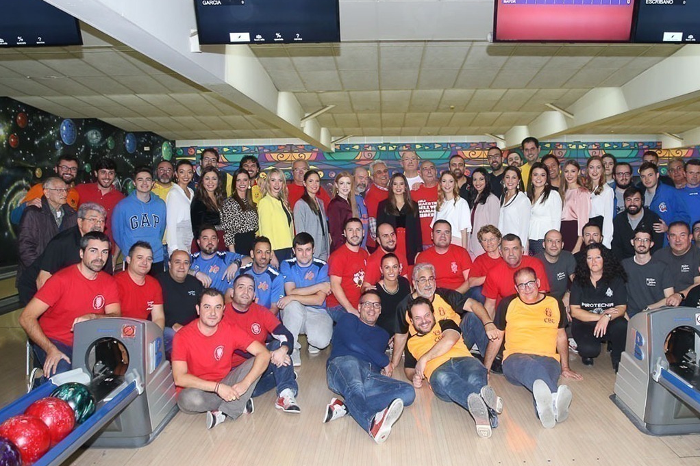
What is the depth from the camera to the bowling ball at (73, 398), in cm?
204.7
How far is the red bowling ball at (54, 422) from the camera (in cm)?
188.3
